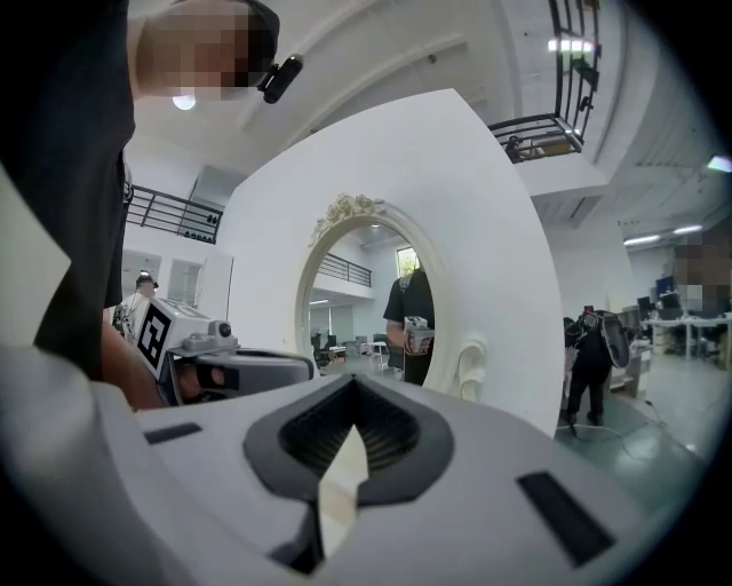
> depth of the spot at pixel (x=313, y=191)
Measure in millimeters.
Approx. 714 mm
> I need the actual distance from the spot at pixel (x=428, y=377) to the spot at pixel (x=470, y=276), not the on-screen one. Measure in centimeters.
Approx. 21.3 cm
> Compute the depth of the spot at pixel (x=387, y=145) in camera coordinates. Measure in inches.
Approx. 19.3 in
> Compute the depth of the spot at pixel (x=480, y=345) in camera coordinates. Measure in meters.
Approx. 0.268 m
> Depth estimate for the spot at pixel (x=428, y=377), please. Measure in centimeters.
Approx. 30.0 cm
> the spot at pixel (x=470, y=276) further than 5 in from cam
Yes
